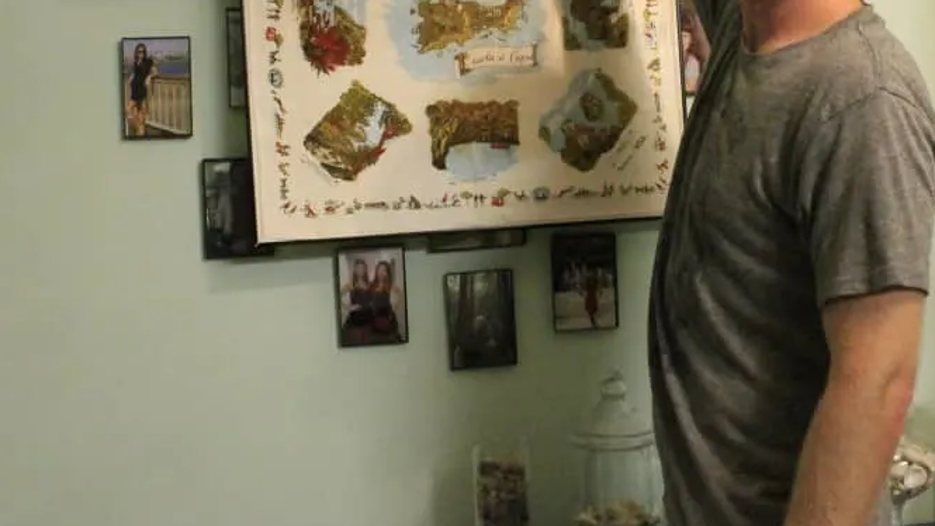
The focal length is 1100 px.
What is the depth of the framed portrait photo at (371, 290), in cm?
173.1
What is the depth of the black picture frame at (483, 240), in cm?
176.0
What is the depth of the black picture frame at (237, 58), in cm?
169.7
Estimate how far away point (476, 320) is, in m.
1.76
